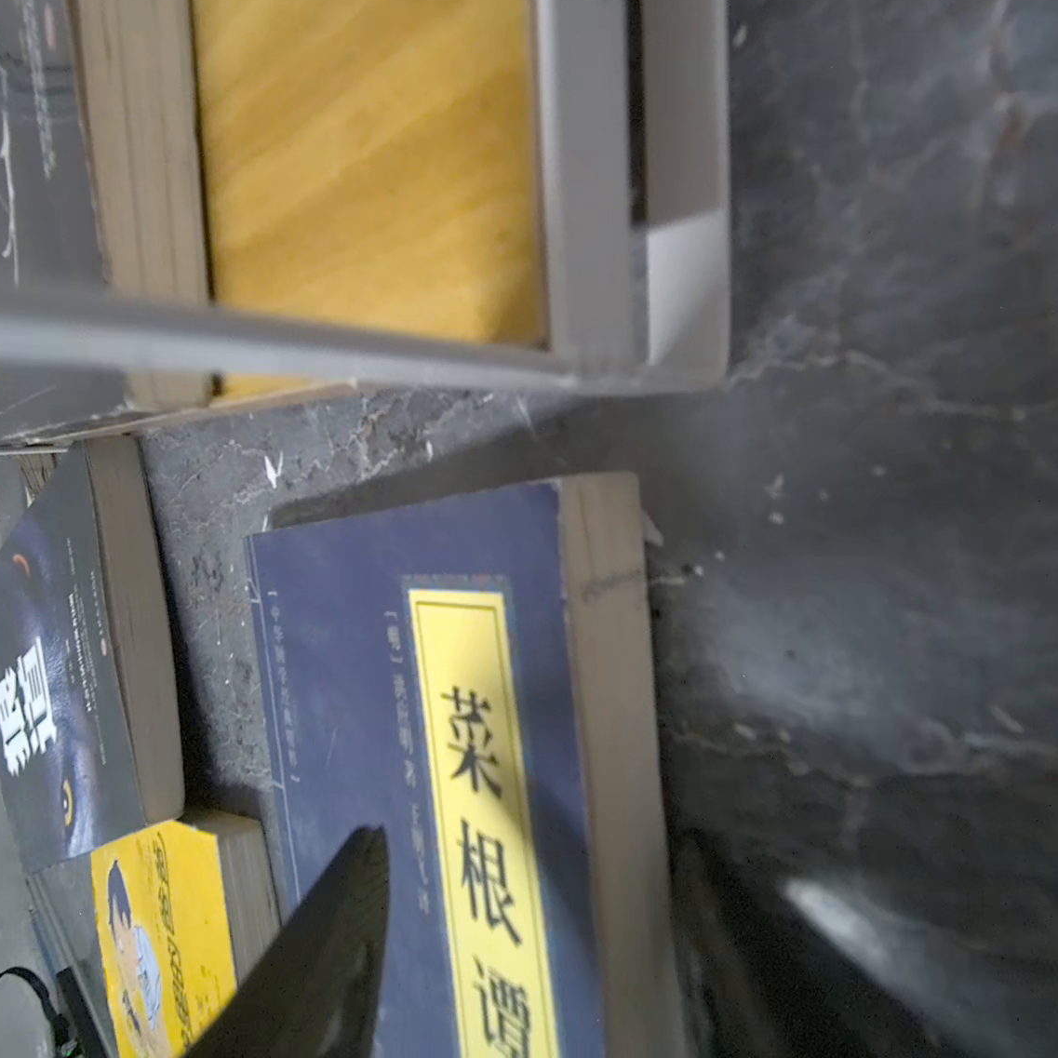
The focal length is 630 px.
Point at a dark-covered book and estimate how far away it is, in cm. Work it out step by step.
Position in the image: (62, 622)
Opposite edges: (38, 497), (107, 842)
Span in pixels = sqrt((107 - 38)^2 + (842 - 497)^2) = 352 px
Actual span: about 14.5 cm
Depth = focal length * actual span / span in pixels = 630 * 14.5 / 352 = 26.0 cm
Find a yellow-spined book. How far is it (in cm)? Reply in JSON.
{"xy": [180, 881], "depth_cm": 22.9}
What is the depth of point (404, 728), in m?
0.119
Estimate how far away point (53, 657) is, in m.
0.286
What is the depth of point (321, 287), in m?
0.082
